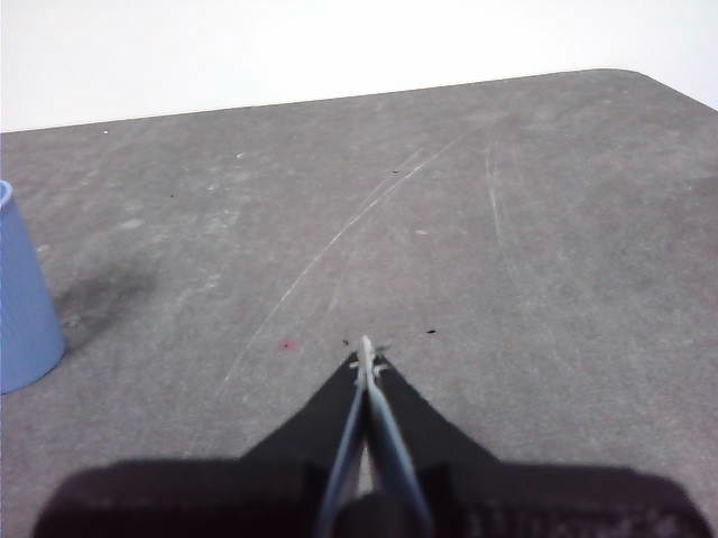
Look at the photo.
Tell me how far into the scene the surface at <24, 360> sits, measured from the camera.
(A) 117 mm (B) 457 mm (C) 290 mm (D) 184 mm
C

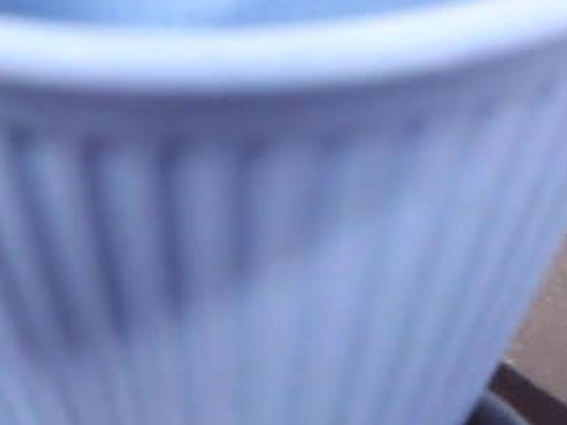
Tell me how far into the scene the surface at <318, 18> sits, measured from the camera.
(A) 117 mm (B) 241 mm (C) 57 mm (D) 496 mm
A

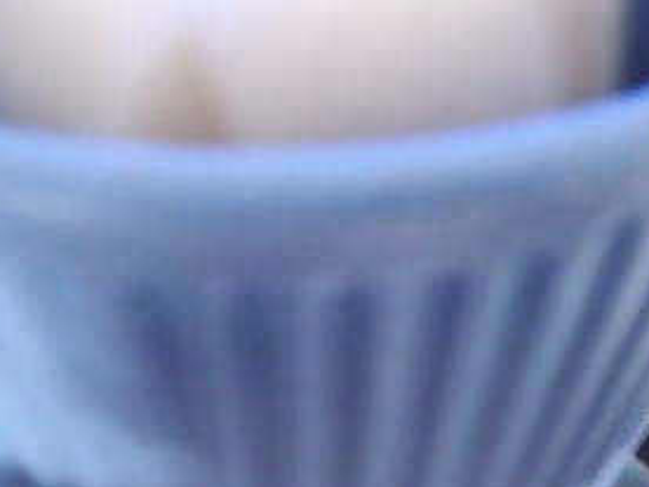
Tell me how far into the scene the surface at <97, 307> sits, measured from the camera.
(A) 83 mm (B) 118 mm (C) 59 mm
C

